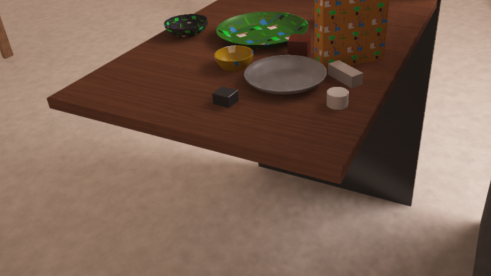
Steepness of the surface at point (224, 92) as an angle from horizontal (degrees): 2
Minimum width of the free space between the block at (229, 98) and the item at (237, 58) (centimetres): 11
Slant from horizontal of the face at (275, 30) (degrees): 0
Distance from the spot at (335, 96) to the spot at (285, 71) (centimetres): 21
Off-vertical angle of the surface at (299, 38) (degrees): 88
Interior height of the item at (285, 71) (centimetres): 2
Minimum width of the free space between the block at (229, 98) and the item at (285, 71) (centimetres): 4
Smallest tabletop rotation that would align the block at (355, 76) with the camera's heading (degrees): 26
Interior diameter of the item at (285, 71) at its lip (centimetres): 19
